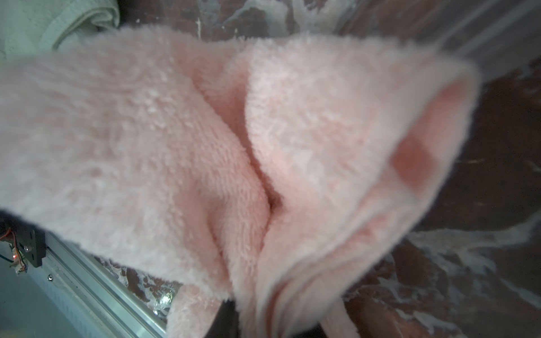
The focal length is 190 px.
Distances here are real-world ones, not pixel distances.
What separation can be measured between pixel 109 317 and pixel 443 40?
1.228 ft

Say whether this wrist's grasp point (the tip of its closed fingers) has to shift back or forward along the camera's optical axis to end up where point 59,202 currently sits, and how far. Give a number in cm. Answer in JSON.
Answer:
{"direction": "back", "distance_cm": 4.9}

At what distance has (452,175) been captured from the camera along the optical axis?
83 mm

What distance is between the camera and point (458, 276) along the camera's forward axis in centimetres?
8.8

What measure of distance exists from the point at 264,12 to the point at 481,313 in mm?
175

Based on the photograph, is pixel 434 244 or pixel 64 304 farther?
pixel 64 304

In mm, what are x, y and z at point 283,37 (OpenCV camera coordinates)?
(10, -66, 102)

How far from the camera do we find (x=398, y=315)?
101mm

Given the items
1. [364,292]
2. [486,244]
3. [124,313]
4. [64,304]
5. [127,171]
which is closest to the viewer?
[127,171]

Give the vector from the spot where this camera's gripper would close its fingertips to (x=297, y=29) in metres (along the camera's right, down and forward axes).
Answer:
(0.016, -0.119, 0.004)

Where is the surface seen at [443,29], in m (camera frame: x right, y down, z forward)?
(0.073, -0.054, 0.078)

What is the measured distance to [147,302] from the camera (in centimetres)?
19.4

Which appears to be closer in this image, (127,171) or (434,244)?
(127,171)

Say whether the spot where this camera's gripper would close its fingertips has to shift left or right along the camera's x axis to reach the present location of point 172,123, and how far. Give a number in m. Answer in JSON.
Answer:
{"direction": "left", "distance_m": 0.026}

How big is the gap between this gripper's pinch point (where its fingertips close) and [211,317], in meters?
0.03

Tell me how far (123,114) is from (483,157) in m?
0.13

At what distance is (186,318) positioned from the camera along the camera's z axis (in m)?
0.10

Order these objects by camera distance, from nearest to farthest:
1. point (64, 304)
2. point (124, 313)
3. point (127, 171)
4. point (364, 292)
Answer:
point (127, 171) → point (364, 292) → point (124, 313) → point (64, 304)

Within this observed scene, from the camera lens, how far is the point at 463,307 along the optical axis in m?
0.09

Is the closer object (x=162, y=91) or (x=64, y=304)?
(x=162, y=91)

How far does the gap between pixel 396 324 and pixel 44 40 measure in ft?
0.91

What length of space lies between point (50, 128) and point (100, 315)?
30.7cm

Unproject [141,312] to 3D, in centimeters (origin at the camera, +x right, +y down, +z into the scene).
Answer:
(-13.0, 14.0, 20.0)

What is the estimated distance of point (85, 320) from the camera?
0.26 m

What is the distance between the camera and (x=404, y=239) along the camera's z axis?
9.4cm

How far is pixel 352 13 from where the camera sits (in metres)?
0.09
